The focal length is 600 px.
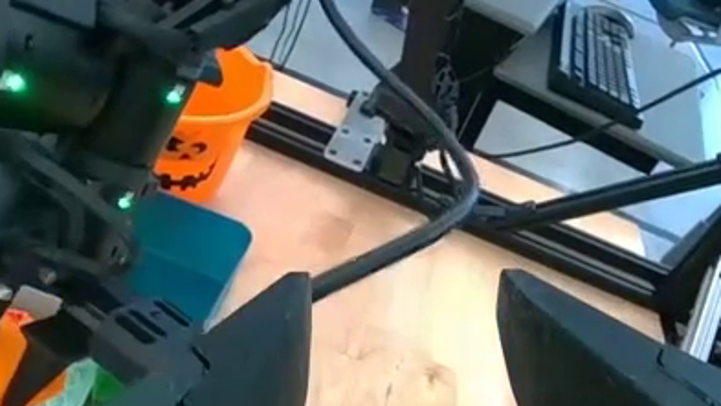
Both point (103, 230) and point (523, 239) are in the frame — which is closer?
point (103, 230)

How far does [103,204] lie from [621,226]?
2.399ft

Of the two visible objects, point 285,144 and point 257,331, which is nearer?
point 257,331

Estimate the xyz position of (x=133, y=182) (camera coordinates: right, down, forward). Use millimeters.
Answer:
(-108, -10, 277)

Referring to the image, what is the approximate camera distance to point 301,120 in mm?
746

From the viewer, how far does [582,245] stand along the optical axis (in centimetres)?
74.1

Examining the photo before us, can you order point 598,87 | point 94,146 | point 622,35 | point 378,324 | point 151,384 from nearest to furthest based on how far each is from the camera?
point 151,384 → point 94,146 → point 378,324 → point 598,87 → point 622,35

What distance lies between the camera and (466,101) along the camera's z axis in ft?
3.388

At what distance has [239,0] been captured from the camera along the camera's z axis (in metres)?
0.253

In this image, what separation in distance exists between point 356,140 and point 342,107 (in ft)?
0.361

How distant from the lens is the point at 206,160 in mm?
543

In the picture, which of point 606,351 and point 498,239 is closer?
point 606,351

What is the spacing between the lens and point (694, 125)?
100.4 cm

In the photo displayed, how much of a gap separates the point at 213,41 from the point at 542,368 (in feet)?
0.677

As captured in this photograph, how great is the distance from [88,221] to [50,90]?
0.065m

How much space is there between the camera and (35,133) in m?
0.234

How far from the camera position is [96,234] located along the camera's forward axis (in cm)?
26.3

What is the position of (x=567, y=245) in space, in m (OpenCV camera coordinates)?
(0.255, 0.051, 0.739)

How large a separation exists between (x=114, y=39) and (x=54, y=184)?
6.6cm

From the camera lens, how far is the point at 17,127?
0.222m

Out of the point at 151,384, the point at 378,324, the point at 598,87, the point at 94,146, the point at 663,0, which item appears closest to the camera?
the point at 151,384

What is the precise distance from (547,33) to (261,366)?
3.784 ft

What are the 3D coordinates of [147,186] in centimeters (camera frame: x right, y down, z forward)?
(-10.6, -0.8, 29.2)
